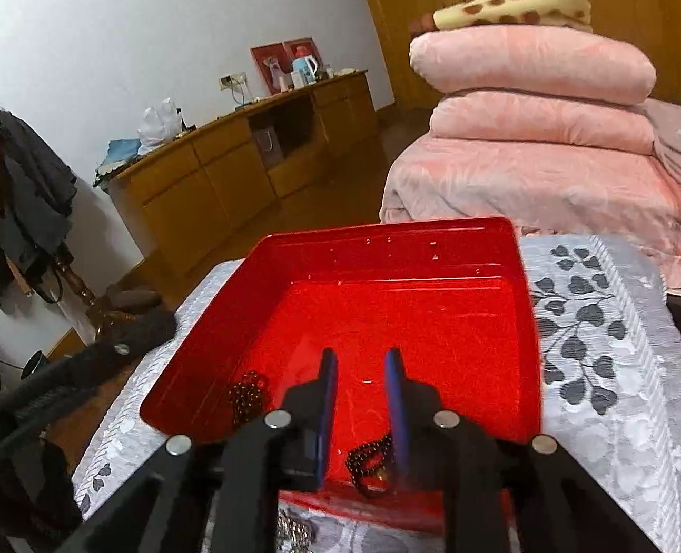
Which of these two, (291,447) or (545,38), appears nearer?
(291,447)

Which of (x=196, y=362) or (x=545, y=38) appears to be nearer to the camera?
(x=196, y=362)

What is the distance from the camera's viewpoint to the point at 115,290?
4.631 feet

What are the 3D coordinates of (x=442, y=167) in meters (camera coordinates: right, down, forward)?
(0.227, -0.248, 0.675)

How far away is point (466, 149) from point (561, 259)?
0.532m

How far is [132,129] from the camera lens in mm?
1464

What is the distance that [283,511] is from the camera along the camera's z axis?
17.0 cm

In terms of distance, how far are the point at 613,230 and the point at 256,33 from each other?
8.662 ft

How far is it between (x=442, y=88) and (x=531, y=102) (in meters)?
0.253

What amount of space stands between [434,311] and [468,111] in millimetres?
663

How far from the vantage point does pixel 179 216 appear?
143.5cm

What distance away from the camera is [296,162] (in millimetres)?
1944

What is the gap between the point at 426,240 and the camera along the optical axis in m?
0.281

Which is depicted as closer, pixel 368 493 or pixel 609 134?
pixel 368 493

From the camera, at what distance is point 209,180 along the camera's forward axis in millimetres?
1528

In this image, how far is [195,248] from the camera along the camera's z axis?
1.541m

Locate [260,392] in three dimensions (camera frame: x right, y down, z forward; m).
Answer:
(-0.068, 0.096, 0.252)

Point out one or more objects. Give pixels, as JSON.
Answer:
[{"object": "grey leaf-pattern cloth", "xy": [622, 435]}, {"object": "black bead strand", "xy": [369, 459]}]
